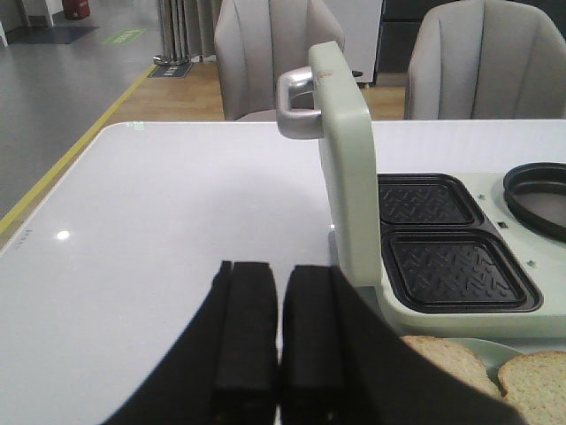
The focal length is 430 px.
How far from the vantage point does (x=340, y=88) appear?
0.350 m

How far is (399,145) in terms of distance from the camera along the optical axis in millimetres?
807

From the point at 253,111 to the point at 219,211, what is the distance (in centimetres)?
117.1

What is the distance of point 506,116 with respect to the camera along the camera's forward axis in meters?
1.338

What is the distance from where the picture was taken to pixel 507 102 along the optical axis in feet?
4.355

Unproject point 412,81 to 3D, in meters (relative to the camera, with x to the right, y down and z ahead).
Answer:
(0.369, -0.320, 1.249)

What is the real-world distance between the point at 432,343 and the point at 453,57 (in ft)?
3.702

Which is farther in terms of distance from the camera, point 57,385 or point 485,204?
point 485,204

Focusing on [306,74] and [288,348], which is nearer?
[288,348]

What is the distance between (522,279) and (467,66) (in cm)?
106.3

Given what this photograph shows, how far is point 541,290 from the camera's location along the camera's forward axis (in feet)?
1.347

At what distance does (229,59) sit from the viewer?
61.39 inches

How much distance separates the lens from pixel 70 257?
541 mm

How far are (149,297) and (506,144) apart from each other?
26.93 inches

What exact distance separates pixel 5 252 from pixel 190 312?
0.267m

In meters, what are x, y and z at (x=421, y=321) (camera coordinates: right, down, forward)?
(0.123, 0.115, 0.391)

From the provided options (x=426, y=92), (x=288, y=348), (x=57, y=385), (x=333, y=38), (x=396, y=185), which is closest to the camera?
(x=288, y=348)

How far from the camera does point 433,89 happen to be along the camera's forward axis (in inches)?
51.14

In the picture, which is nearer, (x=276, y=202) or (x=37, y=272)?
(x=37, y=272)

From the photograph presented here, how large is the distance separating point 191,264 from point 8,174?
2.239m

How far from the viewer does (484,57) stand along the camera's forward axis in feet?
4.338

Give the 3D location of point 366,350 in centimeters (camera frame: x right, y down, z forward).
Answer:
(1.5, 2.8, 7.7)

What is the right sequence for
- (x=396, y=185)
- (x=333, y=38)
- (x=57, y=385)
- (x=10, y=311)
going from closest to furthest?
(x=57, y=385)
(x=10, y=311)
(x=396, y=185)
(x=333, y=38)
